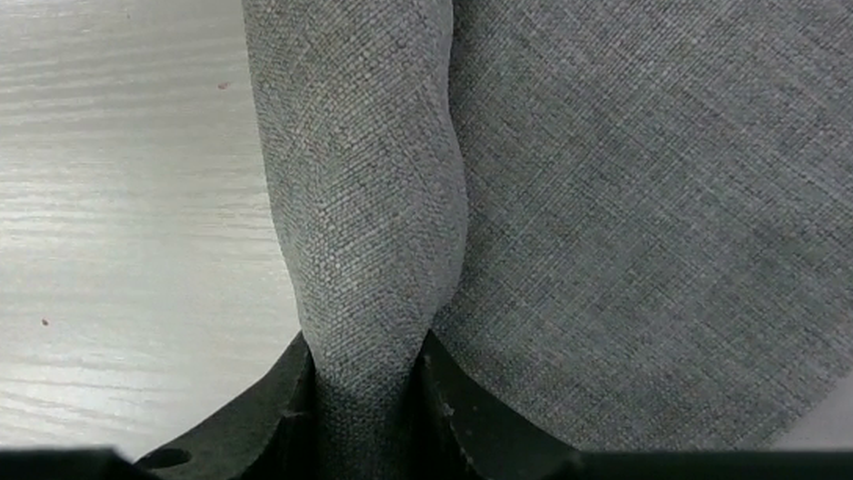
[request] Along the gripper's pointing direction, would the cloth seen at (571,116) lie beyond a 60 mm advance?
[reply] Nope.
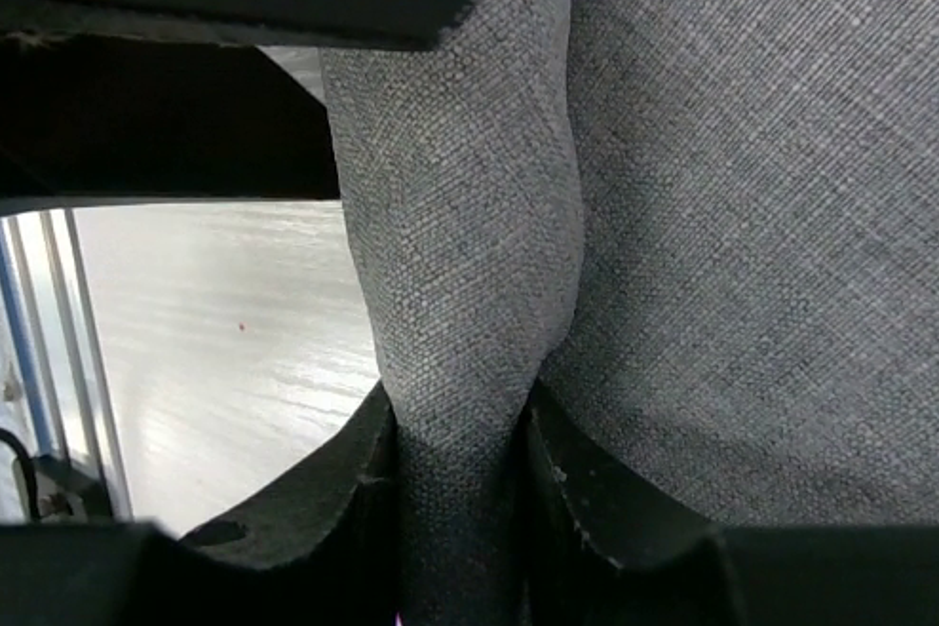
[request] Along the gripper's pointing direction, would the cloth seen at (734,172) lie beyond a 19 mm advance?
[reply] Nope.
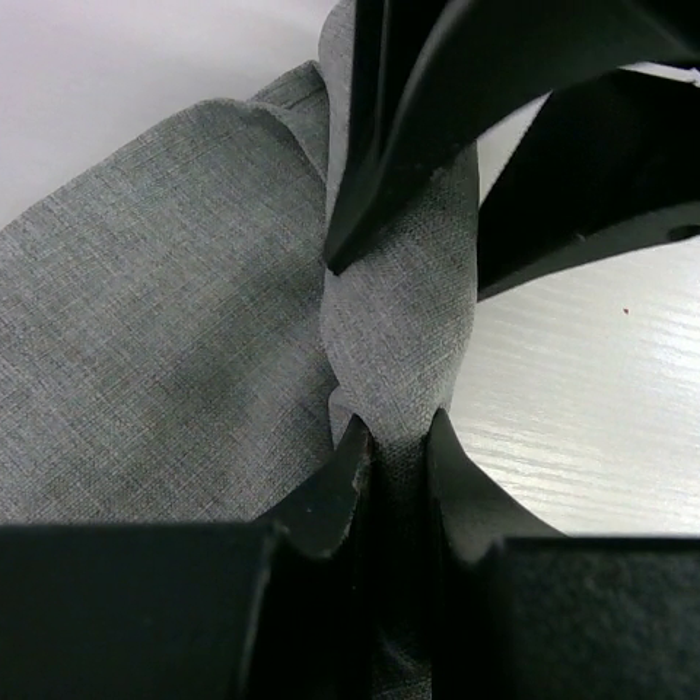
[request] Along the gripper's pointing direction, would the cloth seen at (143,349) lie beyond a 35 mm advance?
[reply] Nope.
